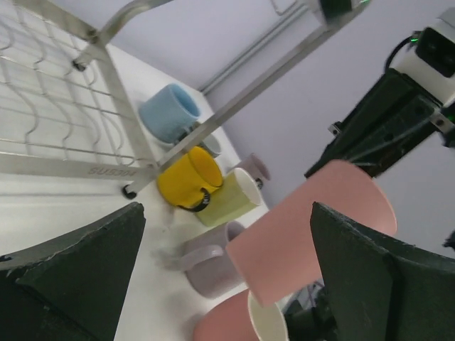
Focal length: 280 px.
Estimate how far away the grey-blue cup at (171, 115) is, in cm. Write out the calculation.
Actual size: about 9.3 cm
Opposite edges: (154, 96), (185, 131)
Size in the image = sqrt((185 - 154)^2 + (131 - 96)^2) = 47 px
Depth = focal length * actual size / size in the image = 280 * 9.3 / 47 = 55.4 cm
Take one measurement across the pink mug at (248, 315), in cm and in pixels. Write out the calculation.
Actual size: about 10.3 cm
Opposite edges: (205, 315), (282, 315)
Size in the image = 282 - 205 = 77 px
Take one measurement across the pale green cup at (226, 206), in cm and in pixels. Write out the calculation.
Actual size: about 12.7 cm
Opposite edges: (208, 225), (254, 179)
Size in the image = sqrt((254 - 208)^2 + (225 - 179)^2) = 65 px
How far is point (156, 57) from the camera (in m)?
0.79
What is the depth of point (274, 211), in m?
0.24
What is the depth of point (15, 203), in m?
0.28
